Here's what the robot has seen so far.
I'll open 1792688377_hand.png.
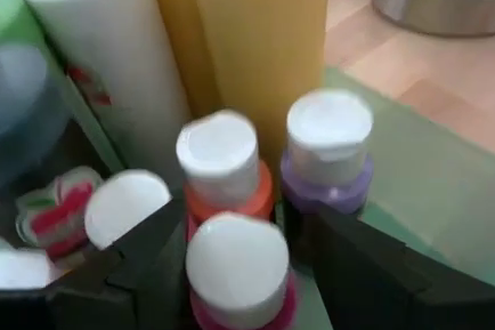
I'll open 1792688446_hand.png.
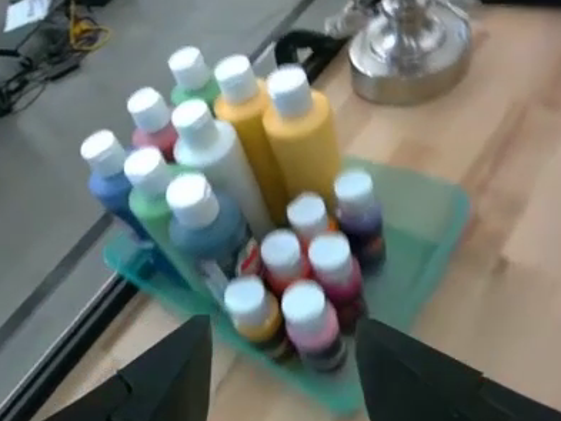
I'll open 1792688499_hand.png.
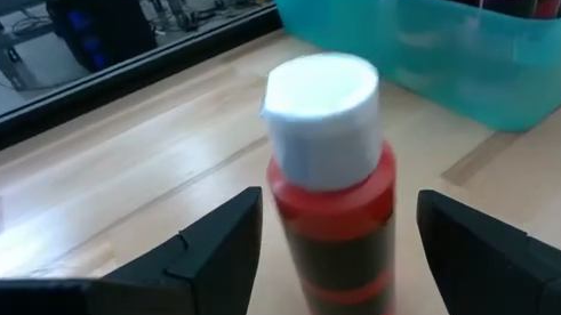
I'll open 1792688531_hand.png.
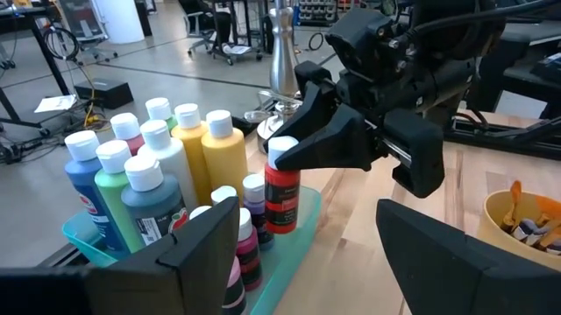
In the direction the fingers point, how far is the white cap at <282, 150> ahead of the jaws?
Roughly 13.2 cm.

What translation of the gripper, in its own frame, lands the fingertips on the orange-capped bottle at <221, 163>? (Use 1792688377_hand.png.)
Go 0.7 cm to the left, 1.2 cm up and 0.9 cm forward.

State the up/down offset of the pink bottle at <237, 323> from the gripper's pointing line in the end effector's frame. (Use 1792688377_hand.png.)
Nudge it 2.1 cm down.

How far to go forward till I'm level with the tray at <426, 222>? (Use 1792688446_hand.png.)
It's 29.4 cm.

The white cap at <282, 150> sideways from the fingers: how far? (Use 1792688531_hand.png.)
Best guess: 1.1 cm to the left.

